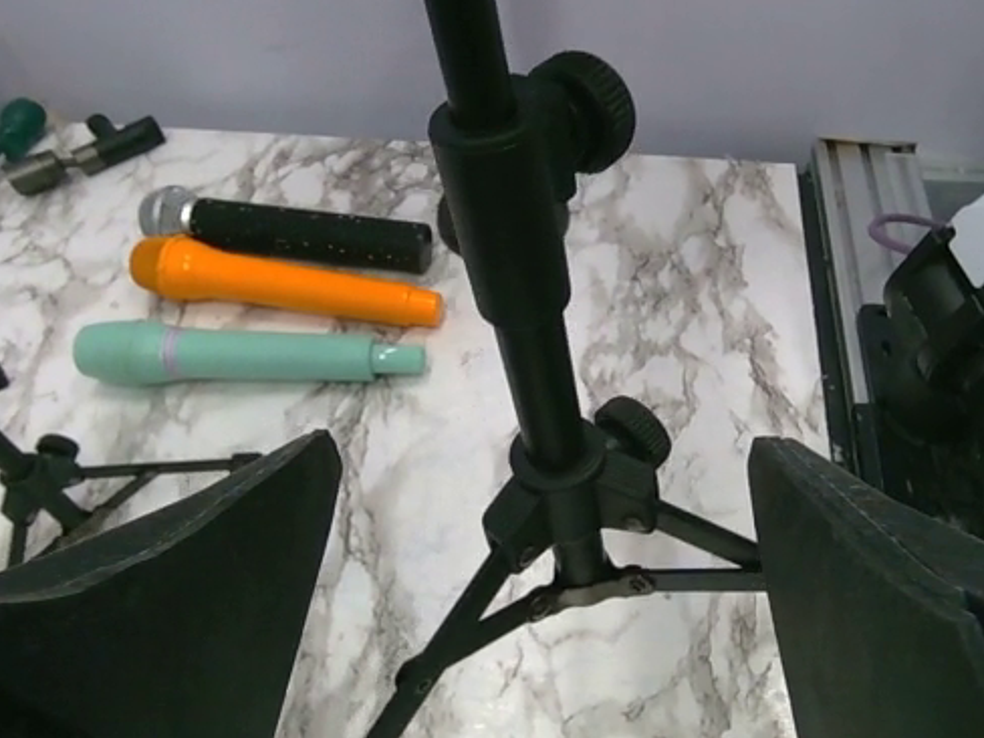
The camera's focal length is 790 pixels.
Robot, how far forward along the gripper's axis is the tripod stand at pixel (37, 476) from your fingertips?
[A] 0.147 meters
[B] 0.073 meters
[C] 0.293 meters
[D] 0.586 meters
[A]
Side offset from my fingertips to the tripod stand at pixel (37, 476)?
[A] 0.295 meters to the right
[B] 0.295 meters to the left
[B]
